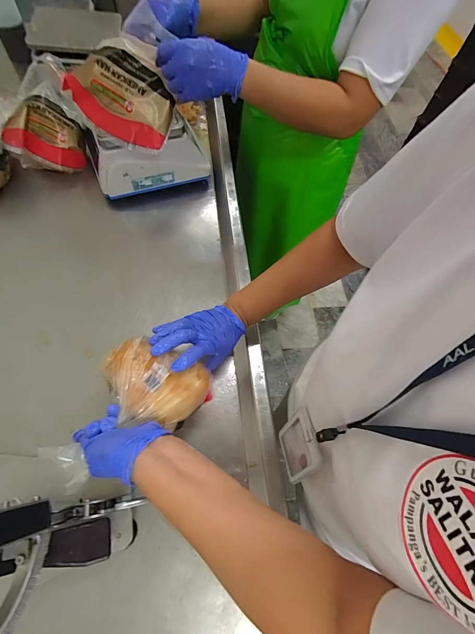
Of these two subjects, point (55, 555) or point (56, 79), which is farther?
point (56, 79)

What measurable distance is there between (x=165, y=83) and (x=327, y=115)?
0.306m

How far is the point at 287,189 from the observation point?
787 mm

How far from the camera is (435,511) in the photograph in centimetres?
18.1

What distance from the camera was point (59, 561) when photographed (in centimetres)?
35.1

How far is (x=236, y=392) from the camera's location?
533mm

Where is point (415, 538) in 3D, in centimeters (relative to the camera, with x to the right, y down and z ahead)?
(11.0, 13.7, 18.6)

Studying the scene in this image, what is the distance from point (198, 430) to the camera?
19.85 inches

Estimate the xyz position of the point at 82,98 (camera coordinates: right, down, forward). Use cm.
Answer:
(-29.2, -41.2, 56.7)

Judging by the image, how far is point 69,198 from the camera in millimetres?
738

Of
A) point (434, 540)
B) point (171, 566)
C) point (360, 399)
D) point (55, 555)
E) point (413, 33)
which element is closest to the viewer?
point (434, 540)

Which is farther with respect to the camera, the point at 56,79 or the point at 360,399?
the point at 56,79

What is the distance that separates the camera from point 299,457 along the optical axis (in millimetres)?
364

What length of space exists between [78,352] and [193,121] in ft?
2.381

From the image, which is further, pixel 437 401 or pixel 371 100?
pixel 371 100

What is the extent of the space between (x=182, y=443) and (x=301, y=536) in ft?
0.476

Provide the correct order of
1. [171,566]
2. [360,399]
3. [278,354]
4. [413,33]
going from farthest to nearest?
[278,354]
[413,33]
[171,566]
[360,399]

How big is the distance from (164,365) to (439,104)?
1.616 meters

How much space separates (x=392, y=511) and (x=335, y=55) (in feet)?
2.283

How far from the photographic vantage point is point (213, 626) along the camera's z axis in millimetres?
395

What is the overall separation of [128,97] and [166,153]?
12.0cm

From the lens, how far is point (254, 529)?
26.6cm

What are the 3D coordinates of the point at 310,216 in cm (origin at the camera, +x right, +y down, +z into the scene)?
(21.1, -28.8, 86.7)
